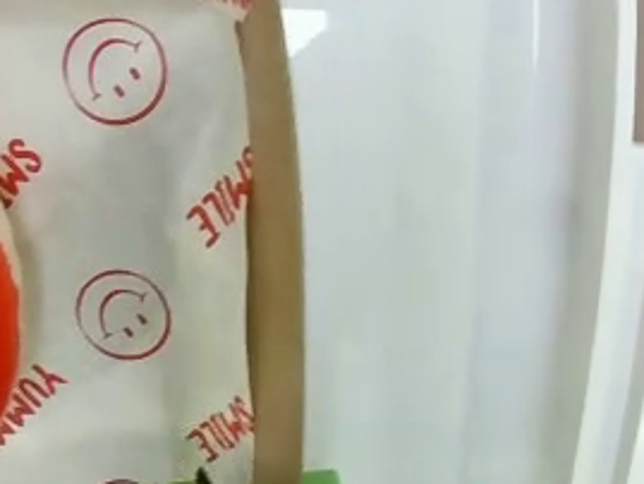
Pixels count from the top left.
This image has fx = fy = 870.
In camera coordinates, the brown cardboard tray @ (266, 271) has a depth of 13.7 cm.
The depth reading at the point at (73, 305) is 15.1 cm.
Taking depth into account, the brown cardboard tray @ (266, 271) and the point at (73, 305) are 3.9 cm apart.
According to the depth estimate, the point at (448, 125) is 14.9 cm from the camera.
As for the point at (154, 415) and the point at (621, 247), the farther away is the point at (154, 415).
